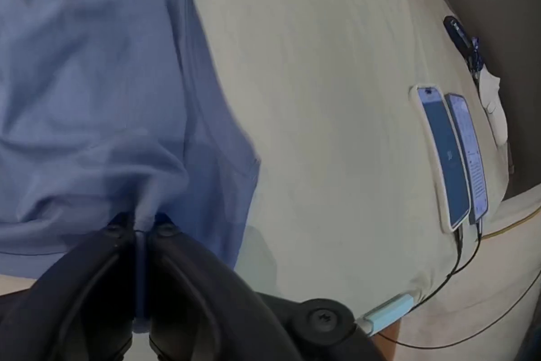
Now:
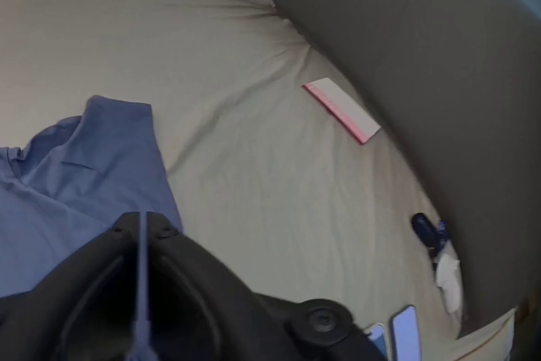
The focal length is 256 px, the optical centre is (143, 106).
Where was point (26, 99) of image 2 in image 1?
out of view
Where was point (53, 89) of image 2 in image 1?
out of view
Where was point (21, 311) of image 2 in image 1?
on the gripper
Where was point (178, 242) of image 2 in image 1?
on the gripper
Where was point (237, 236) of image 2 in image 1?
out of view
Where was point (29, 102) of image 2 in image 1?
out of view
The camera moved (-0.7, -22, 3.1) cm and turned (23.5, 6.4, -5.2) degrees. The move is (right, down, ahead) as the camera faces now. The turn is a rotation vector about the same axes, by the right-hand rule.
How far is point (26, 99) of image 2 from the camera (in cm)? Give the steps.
Match in image 1: out of view, so can't triangulate
Depth ≈ 39.5 cm
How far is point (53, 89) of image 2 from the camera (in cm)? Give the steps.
Match in image 1: out of view, so can't triangulate
Depth ≈ 42.2 cm
